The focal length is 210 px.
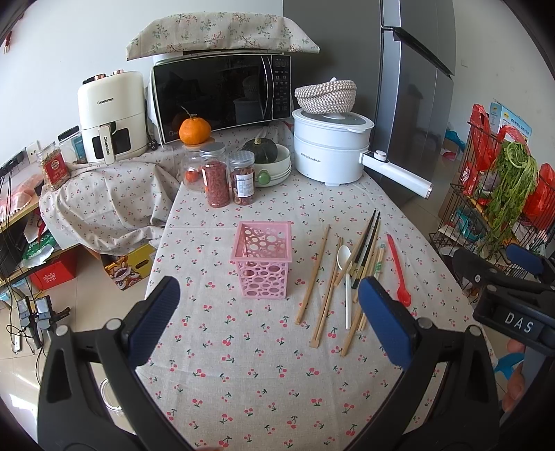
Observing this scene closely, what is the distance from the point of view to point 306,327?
279 millimetres

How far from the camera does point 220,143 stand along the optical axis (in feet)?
1.449

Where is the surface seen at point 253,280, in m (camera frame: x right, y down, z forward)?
(-0.021, 0.088, 0.291)

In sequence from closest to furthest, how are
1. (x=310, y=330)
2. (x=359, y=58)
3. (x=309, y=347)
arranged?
(x=309, y=347) < (x=310, y=330) < (x=359, y=58)

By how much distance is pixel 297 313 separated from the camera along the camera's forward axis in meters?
0.298

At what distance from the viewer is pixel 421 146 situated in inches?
29.81

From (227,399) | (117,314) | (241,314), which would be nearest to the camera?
(227,399)

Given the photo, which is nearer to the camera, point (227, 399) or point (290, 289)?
point (227, 399)

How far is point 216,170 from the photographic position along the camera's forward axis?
44.2 centimetres

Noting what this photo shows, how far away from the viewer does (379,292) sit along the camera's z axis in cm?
8.9

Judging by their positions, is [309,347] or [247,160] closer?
[309,347]

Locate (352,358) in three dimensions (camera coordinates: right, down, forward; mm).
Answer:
(117, 194, 232)

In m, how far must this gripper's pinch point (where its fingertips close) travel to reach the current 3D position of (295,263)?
0.255

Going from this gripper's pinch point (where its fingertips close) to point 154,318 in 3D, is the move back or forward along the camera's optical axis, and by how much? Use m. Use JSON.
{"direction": "back", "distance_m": 0.053}

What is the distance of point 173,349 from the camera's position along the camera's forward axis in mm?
244

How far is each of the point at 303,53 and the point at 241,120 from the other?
1.534ft

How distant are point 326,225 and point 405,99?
1.714ft

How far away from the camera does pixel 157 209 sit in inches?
24.57

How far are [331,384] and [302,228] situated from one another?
1.021 feet

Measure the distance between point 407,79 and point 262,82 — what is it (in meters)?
0.486

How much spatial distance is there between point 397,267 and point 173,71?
70.5cm

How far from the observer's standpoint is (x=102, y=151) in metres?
0.481

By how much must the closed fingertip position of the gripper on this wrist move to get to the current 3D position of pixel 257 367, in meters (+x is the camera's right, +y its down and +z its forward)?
(-0.014, 0.162, 0.101)

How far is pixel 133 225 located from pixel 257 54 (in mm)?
677

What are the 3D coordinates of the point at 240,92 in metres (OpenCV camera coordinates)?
(-0.085, -0.389, 0.577)

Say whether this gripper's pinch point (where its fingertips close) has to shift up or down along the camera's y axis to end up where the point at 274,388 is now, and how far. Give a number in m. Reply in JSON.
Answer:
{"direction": "down", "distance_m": 0.181}
